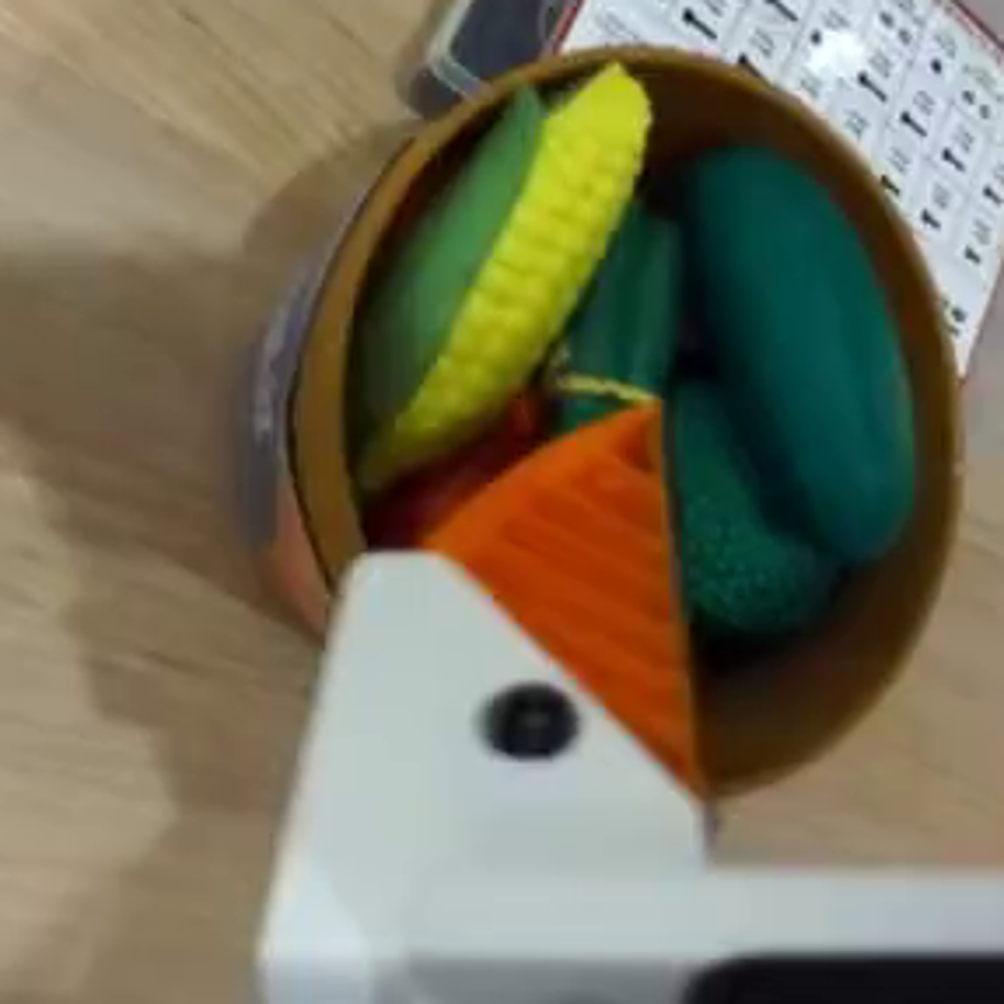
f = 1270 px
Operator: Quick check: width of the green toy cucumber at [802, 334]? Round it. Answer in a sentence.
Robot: For the green toy cucumber at [802, 334], the width is 0.03 meters.
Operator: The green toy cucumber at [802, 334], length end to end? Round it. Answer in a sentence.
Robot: The longest visible dimension of the green toy cucumber at [802, 334] is 0.08 meters.
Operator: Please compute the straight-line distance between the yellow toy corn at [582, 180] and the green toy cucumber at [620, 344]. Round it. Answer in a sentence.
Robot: As the crow flies, the yellow toy corn at [582, 180] to the green toy cucumber at [620, 344] is 0.04 meters.
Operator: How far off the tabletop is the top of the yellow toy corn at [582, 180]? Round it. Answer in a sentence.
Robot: The top of the yellow toy corn at [582, 180] is 0.11 meters above the tabletop.
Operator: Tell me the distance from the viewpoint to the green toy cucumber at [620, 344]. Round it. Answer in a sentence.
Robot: The distance between the lens and the green toy cucumber at [620, 344] is 0.24 meters.
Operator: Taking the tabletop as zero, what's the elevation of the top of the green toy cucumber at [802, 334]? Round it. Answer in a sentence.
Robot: Measured up from the tabletop, the highest point of the green toy cucumber at [802, 334] is at 0.10 meters.
